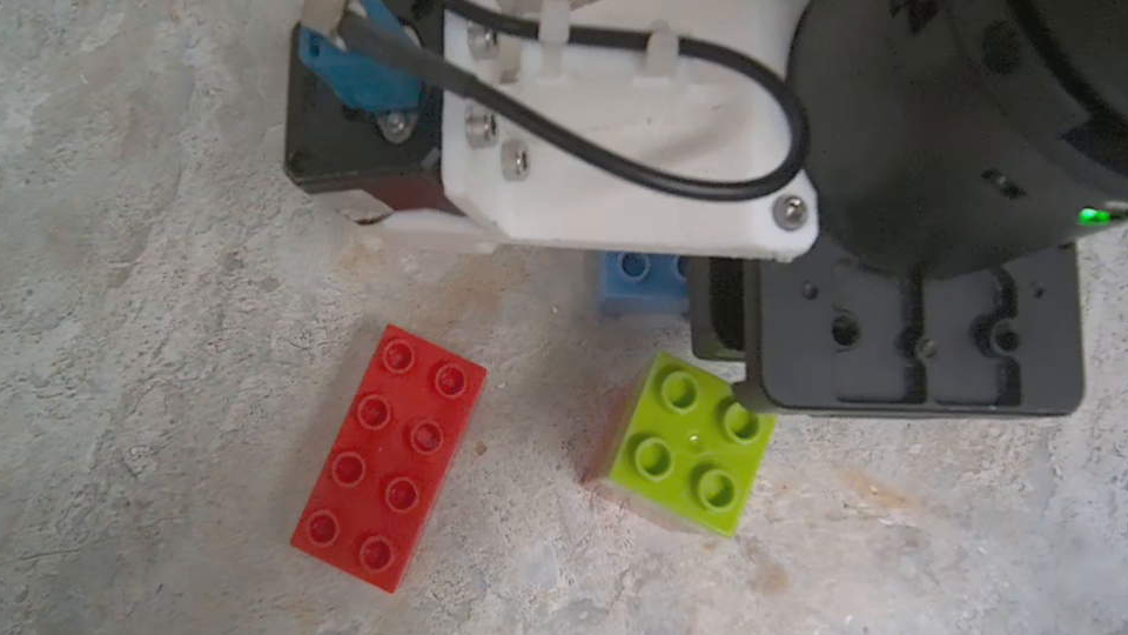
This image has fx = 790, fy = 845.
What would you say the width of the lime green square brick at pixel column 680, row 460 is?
1.5 inches

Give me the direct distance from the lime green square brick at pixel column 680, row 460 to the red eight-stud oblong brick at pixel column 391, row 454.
3.1 inches

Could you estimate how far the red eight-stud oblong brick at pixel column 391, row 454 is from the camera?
8.5 inches

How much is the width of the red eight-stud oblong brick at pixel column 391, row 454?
1.2 inches

